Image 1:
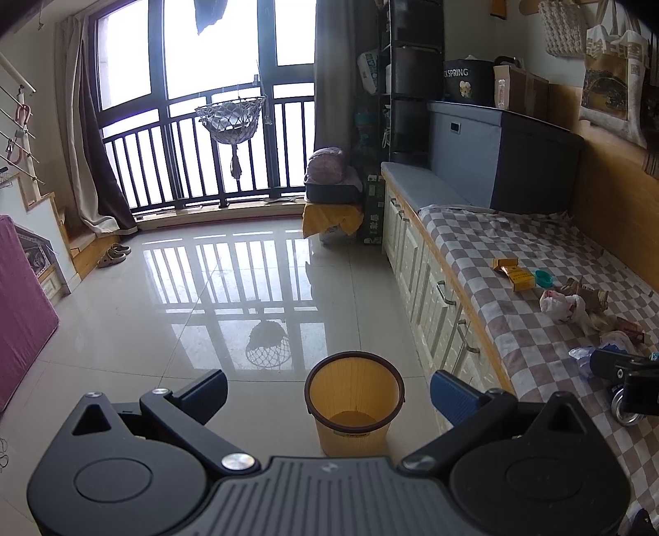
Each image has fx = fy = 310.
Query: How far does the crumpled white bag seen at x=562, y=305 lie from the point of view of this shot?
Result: 448 mm.
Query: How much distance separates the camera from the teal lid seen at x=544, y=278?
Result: 592 mm.
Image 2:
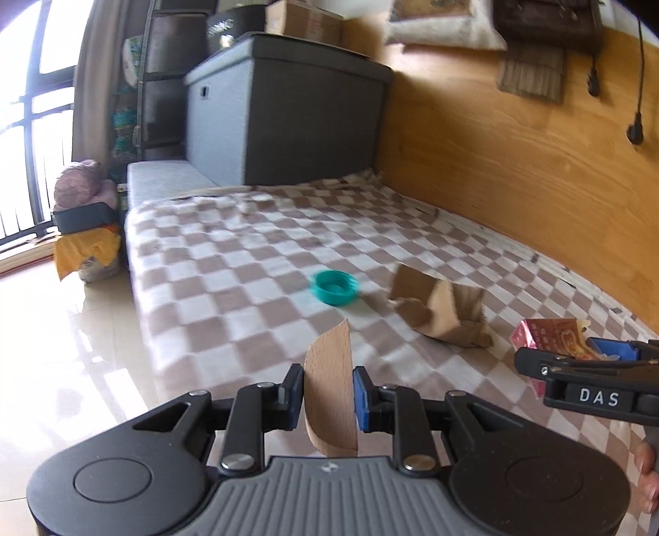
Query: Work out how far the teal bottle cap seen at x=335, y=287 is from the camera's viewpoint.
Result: 352 mm.
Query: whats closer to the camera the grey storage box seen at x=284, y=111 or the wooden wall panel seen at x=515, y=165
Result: The wooden wall panel.
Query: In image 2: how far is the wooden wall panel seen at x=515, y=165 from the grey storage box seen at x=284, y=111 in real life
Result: 478 mm.
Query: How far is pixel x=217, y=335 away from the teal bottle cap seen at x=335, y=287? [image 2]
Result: 147 mm.
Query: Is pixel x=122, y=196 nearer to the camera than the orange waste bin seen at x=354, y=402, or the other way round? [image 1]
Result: The orange waste bin seen at x=354, y=402.
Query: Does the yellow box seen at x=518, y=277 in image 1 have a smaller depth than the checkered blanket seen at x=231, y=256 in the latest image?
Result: No.
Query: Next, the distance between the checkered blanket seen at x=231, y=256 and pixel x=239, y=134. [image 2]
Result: 343 mm.
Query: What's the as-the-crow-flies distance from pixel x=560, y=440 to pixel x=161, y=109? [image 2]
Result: 1411 mm.
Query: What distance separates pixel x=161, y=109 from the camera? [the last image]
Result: 934 mm.
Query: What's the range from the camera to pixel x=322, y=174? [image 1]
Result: 1654 mm.
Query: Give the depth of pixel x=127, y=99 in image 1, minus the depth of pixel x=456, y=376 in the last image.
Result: 1485 mm.
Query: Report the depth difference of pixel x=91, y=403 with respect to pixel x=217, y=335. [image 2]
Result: 446 mm.
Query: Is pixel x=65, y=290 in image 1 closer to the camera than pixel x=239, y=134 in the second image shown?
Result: No.
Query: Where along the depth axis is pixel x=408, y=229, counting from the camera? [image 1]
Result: 1188 mm.
